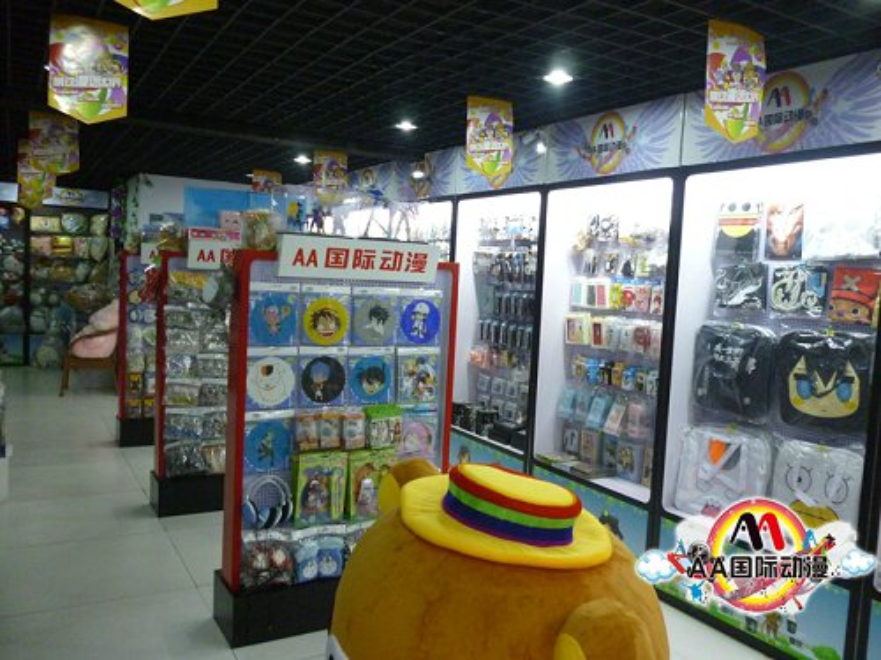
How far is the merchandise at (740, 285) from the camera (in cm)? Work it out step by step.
Edge pixels: (714, 285), (766, 285)
True size ≈ 24.1 cm
Size in pixels = 766 − 714 = 52 px
Focal length ≈ 710 px
Depth = focal length × true size / size in pixels = 710 × 24.1 / 52 = 329.1 cm
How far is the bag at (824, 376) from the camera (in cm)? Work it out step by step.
Edge pixels: (824, 331), (824, 433)
True size ≈ 41.1 cm
Size in pixels = 433 − 331 = 102 px
Depth = focal length × true size / size in pixels = 710 × 41.1 / 102 = 286.1 cm
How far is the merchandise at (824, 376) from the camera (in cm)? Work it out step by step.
Edge pixels: (824, 332), (824, 432)
True size ≈ 40.9 cm
Size in pixels = 432 − 332 = 100 px
Depth = focal length × true size / size in pixels = 710 × 40.9 / 100 = 290.4 cm
